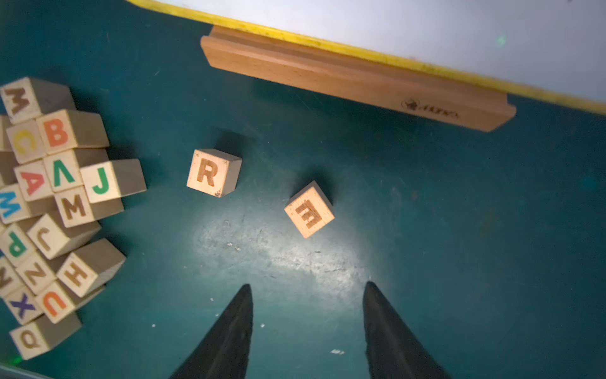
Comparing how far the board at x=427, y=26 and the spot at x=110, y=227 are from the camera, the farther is the spot at x=110, y=227.
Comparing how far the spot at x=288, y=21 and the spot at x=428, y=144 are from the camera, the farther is the spot at x=428, y=144.
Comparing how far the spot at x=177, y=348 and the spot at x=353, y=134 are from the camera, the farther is the spot at x=177, y=348.
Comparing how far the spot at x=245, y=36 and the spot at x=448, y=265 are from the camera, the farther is the spot at x=448, y=265.
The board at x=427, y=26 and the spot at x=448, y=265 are 0.185m apart.
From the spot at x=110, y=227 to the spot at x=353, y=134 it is 0.255m.
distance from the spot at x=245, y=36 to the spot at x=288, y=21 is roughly 0.030m
